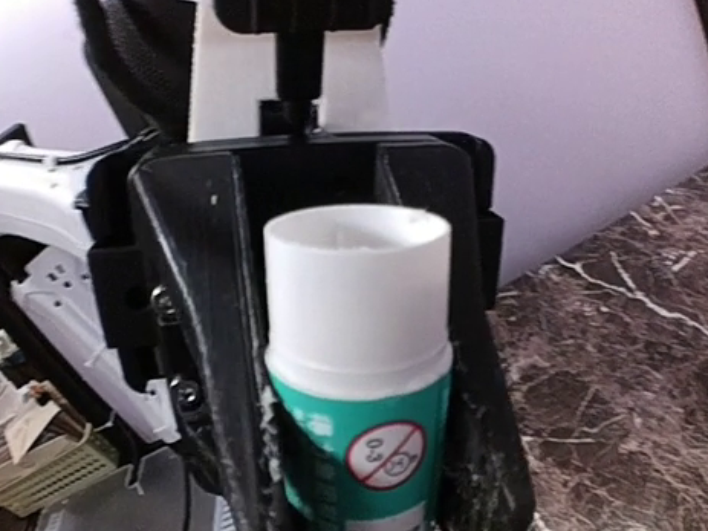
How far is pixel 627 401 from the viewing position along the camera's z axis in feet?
1.287

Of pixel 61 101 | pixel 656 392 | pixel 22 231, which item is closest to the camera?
pixel 22 231

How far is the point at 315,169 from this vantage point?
0.111 metres

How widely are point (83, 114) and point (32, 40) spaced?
0.353 feet

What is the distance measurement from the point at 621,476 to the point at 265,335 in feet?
1.234

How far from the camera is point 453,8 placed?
1.711ft

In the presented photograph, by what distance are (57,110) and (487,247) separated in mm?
550

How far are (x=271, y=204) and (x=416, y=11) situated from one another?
492mm

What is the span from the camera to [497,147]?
58.8cm

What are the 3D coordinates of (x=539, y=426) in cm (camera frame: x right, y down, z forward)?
(16.2, 14.0, 42.5)

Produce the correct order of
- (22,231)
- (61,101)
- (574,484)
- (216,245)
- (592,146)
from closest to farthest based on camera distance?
(216,245) < (22,231) < (574,484) < (61,101) < (592,146)

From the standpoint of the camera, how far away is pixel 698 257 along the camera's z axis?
0.473 m

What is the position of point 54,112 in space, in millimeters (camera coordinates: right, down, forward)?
(-335, -175, 507)

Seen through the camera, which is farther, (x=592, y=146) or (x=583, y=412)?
(x=592, y=146)

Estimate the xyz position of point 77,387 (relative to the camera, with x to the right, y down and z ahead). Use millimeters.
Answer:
(-382, 164, 641)

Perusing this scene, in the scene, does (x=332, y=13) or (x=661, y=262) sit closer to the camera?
(x=332, y=13)

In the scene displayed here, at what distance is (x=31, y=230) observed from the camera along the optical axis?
11.48 inches

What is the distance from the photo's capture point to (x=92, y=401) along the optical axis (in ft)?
2.150

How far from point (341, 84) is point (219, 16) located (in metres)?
0.040

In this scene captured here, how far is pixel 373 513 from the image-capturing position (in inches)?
2.32

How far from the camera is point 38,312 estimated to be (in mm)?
382

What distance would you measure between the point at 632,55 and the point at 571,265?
0.283 m
